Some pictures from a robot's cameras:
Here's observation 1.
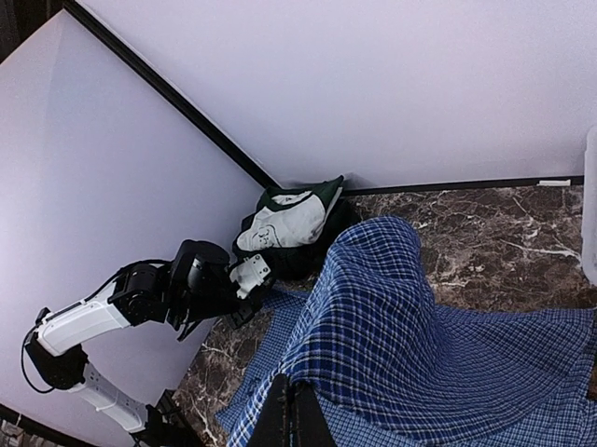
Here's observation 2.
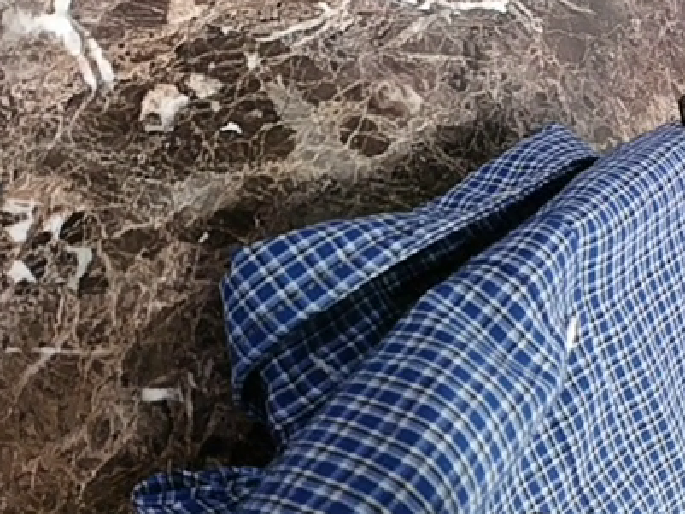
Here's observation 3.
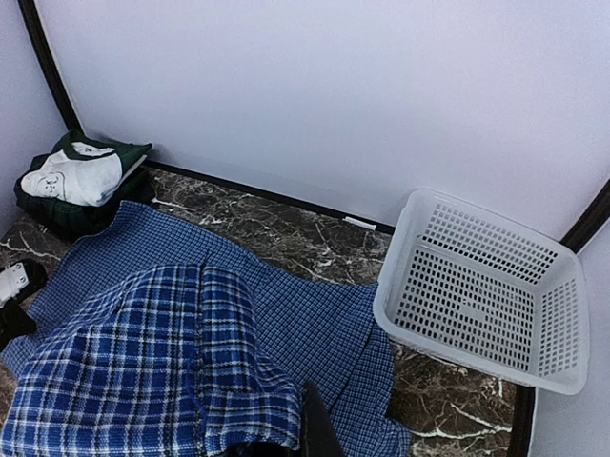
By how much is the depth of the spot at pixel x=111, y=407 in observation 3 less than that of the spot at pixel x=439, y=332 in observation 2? 68 millimetres.
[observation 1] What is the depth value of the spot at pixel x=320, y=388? 92 millimetres.
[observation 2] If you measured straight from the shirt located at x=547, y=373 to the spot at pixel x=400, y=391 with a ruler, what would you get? 47 millimetres.
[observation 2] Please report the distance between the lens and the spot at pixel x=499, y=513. 142 millimetres.
